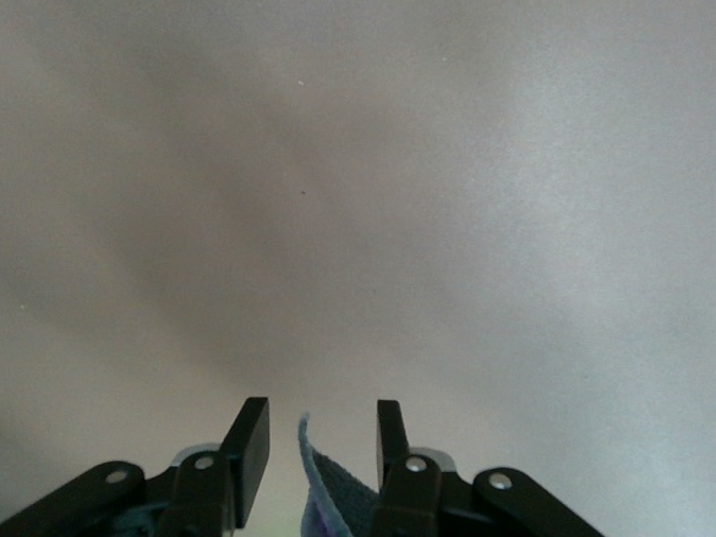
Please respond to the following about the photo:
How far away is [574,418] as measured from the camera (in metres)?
0.36

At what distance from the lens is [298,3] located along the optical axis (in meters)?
0.22

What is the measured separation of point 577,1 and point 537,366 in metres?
0.23

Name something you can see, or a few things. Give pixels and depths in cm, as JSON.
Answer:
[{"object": "towel", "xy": [322, 491], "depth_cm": 18.7}]

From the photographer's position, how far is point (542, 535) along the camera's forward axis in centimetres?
9.3

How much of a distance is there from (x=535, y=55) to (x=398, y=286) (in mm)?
150

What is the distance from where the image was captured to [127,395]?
1.194 feet

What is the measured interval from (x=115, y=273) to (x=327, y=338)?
0.14 m

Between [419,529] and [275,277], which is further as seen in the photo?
[275,277]

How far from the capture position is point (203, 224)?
0.28 m

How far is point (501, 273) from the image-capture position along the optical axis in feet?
0.97

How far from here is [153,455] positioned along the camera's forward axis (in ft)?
1.31

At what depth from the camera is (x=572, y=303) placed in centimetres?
30.7

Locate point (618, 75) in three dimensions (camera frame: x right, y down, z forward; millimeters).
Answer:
(129, -96, 233)

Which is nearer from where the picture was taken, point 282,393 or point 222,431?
point 282,393

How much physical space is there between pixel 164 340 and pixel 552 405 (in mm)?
287

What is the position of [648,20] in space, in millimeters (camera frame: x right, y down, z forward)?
(135, -116, 220)

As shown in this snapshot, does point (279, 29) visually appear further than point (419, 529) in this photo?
Yes
